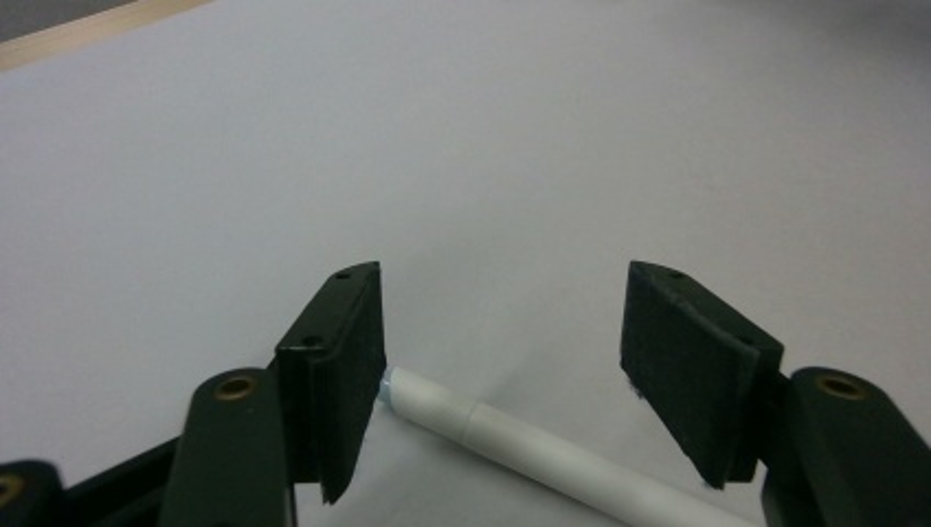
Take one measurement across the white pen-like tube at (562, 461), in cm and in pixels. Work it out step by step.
Real span ≈ 1.2 cm
Edge pixels: (551, 487), (570, 444)
Span in pixels = √((570 - 551)² + (487 - 444)²) = 47 px
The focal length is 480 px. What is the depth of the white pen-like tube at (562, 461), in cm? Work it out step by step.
Distance = focal length × real span / span in pixels = 480 × 1.2 / 47 = 12.3 cm
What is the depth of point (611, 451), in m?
0.137
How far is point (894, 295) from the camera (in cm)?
16.6
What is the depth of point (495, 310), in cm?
16.6
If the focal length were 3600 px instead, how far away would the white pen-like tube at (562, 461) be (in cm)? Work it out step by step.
Distance = focal length × real span / span in pixels = 3600 × 1.2 / 47 = 91.9 cm
